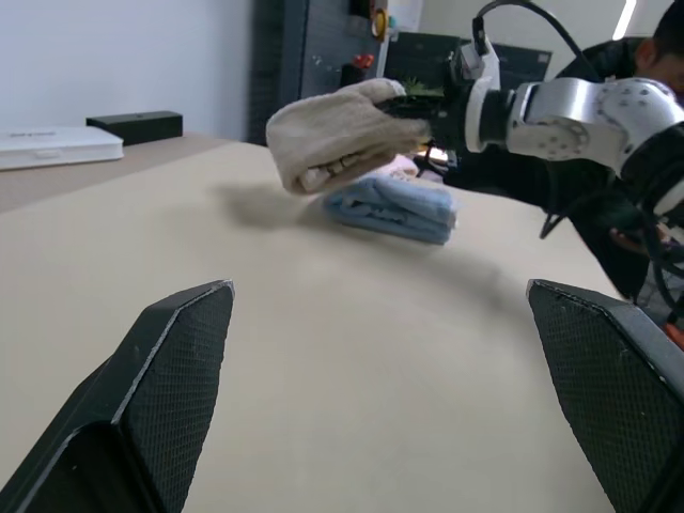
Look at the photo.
Along the camera's viewing axis, the surface at (174,309) is 8 centimetres out.
The distance from the camera to the surface at (563,149) is 35 centimetres.
The z-distance from the camera to the surface at (160,465) is 6 centimetres.
Looking at the surface at (167,450) and the surface at (402,191), the one further back is the surface at (402,191).
In this image, the depth of the surface at (606,422) is roughly 7 centimetres.
